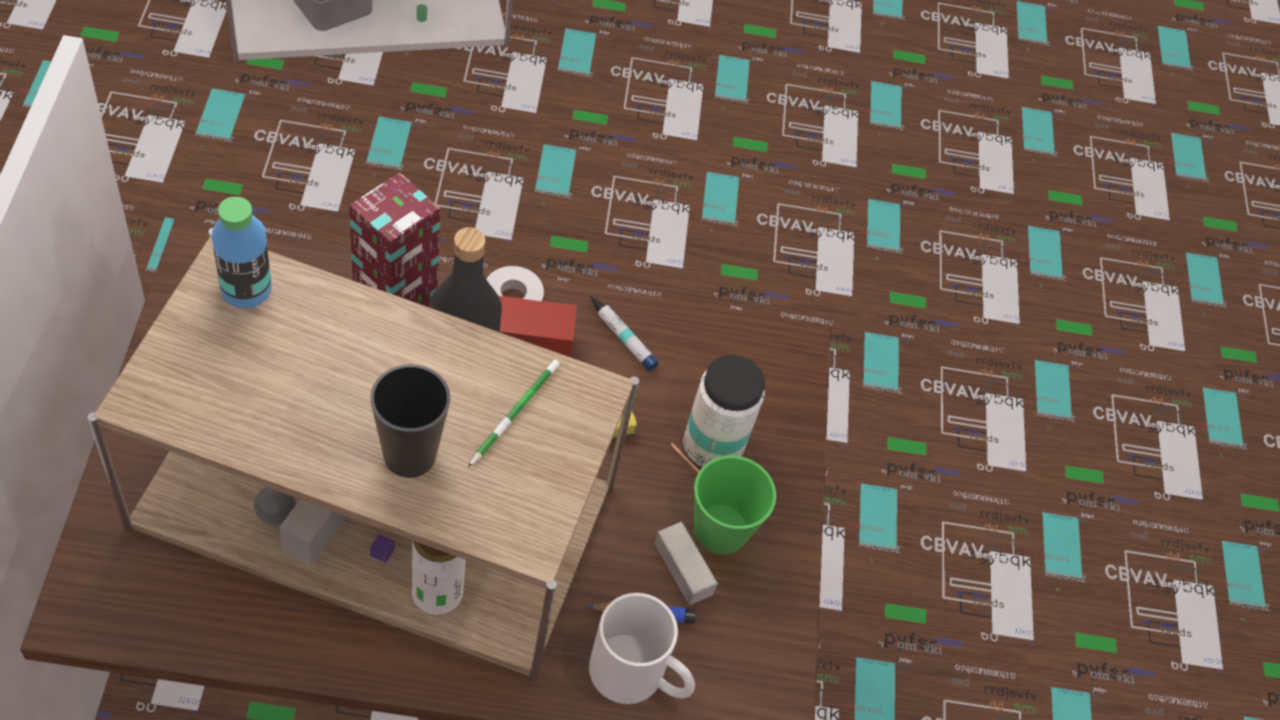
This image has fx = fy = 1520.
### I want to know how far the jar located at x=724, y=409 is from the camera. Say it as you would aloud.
five feet

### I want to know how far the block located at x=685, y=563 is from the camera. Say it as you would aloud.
five feet

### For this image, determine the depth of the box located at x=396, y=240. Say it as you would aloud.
five feet

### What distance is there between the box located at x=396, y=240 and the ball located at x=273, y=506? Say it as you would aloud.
one foot

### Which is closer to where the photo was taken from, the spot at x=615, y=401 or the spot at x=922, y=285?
the spot at x=615, y=401

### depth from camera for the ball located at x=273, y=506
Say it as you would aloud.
five feet

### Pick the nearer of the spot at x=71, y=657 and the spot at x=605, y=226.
the spot at x=71, y=657

